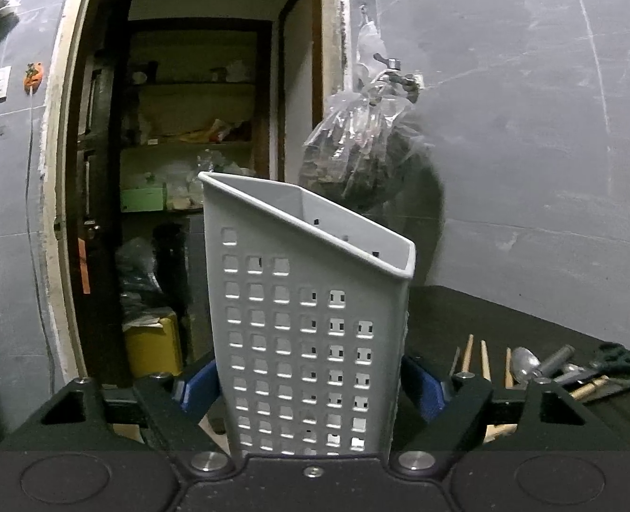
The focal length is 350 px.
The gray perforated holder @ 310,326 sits 12.2 cm from the camera.
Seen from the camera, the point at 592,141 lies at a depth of 37.8 cm.
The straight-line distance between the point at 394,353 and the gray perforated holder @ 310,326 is 3.1 cm.
